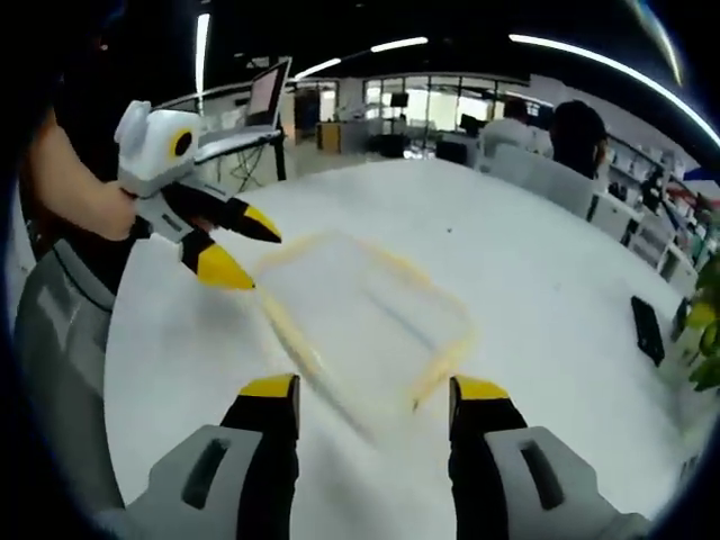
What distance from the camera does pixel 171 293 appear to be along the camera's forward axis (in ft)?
0.83

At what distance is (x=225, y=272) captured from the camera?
0.508 feet

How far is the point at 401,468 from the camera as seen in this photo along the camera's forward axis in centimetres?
12.7

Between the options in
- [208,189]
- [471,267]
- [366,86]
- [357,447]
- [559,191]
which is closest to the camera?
[357,447]

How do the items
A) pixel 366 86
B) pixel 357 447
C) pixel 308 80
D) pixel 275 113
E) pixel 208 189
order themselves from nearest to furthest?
pixel 357 447 → pixel 208 189 → pixel 275 113 → pixel 308 80 → pixel 366 86

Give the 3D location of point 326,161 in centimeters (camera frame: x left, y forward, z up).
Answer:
(79.1, 397.6, 206.5)

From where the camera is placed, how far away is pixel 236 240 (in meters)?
0.36

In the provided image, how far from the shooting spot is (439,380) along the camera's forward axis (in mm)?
187

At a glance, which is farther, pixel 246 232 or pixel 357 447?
pixel 246 232

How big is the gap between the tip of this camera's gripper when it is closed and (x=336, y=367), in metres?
0.08

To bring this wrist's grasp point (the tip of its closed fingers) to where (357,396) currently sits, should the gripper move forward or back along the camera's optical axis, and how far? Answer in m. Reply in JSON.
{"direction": "forward", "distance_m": 0.048}

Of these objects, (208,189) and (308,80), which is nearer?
(208,189)

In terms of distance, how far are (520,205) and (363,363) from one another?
633mm

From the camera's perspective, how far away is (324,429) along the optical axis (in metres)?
0.15

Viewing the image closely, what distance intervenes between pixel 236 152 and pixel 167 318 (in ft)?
1.69

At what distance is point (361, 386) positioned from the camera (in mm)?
183

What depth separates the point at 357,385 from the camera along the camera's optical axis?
184 mm

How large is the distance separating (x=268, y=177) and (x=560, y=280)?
1077mm

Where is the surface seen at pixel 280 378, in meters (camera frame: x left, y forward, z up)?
(0.041, 0.096, -0.048)

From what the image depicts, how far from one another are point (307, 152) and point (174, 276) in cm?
500.7

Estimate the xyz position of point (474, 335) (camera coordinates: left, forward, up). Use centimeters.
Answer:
(-10.8, 22.5, -6.4)

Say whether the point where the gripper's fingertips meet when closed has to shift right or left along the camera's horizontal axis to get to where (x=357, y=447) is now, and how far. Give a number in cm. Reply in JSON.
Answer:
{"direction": "left", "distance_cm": 2.1}

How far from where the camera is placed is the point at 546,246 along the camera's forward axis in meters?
0.38

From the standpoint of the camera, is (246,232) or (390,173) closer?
(246,232)

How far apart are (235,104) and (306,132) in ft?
6.26

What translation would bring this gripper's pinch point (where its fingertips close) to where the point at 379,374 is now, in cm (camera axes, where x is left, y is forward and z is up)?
(0.3, 6.5, -3.1)

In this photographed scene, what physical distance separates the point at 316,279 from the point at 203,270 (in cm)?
15.4
